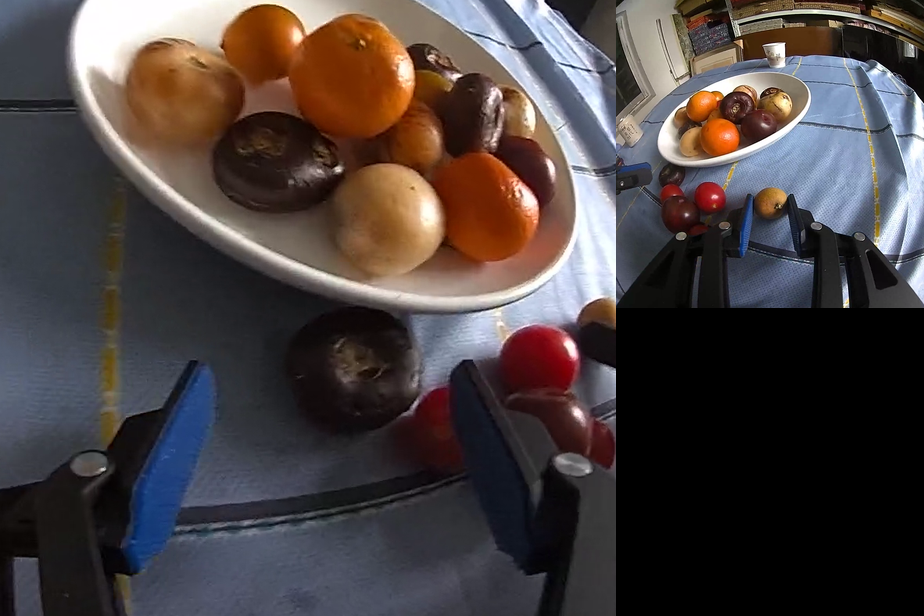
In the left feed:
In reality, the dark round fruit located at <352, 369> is 42 mm wide.
